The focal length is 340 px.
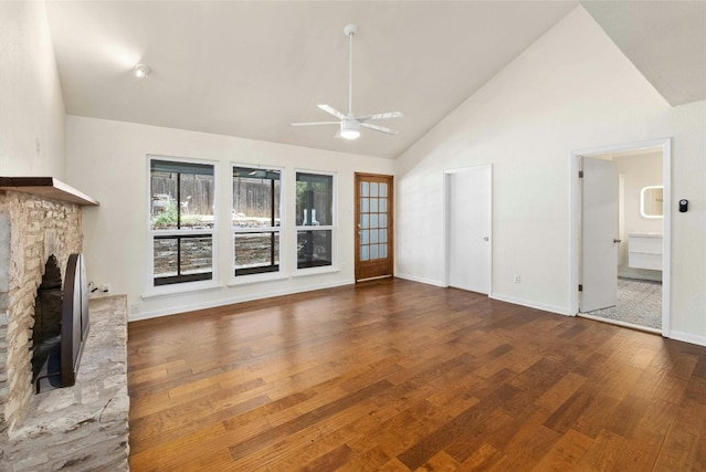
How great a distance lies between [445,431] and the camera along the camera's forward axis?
207 centimetres

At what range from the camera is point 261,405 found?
236 cm

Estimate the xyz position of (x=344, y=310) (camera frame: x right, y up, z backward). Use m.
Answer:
(-0.12, -1.02, -4.68)

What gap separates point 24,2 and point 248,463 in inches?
121

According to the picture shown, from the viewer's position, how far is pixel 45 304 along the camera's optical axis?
8.03 ft

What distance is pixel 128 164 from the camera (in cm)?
417

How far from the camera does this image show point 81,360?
2.28 m

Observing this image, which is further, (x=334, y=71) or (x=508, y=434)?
(x=334, y=71)

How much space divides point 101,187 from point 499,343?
4.81 meters

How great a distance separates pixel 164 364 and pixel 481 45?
5102 mm

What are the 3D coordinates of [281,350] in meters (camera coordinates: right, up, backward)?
(-0.70, -1.11, -3.28)

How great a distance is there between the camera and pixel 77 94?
11.8 feet

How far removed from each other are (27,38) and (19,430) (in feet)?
7.56

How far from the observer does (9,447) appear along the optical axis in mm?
1521

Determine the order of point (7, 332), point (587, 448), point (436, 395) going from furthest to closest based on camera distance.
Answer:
point (436, 395), point (587, 448), point (7, 332)

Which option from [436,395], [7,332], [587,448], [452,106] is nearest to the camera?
[7,332]

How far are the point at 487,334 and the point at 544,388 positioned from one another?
1.15 metres

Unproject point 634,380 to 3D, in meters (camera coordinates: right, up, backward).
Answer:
(2.23, -1.15, -2.69)

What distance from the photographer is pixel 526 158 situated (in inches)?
188

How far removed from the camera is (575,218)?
4307 millimetres

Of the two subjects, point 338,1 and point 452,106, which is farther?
point 452,106

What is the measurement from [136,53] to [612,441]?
487cm

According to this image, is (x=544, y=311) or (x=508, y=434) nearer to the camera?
(x=508, y=434)
